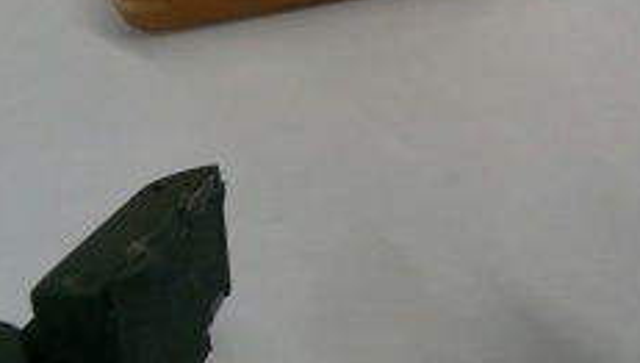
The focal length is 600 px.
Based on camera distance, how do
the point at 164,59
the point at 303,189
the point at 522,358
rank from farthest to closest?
the point at 164,59 > the point at 303,189 > the point at 522,358

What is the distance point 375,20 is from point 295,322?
86 millimetres

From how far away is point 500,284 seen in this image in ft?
0.418

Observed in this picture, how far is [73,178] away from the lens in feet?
0.478

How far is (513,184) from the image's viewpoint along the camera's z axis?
13.9 cm

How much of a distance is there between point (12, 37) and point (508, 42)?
5.17 inches

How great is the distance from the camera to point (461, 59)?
158 mm

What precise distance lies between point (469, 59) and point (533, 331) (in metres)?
0.074

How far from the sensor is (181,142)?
149 mm

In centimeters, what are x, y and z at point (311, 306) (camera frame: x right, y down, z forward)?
(-0.1, 2.6, 12.8)

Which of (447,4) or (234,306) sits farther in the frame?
(447,4)

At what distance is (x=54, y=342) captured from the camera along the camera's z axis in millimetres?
67

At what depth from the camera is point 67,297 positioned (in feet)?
0.214

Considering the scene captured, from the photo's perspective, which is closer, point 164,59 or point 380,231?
point 380,231

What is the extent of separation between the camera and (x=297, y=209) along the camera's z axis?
0.139m

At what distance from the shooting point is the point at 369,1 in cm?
16.9

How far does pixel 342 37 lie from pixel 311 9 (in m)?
0.013

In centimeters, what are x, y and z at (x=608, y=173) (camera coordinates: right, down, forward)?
(7.1, -0.2, 13.9)

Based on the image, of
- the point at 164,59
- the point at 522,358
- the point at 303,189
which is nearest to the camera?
the point at 522,358

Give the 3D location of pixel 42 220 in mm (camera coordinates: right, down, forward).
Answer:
(-60, 8, 141)

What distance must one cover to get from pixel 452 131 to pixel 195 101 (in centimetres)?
6.5

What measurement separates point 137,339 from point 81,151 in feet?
0.295

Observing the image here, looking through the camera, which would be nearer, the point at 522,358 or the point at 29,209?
the point at 522,358
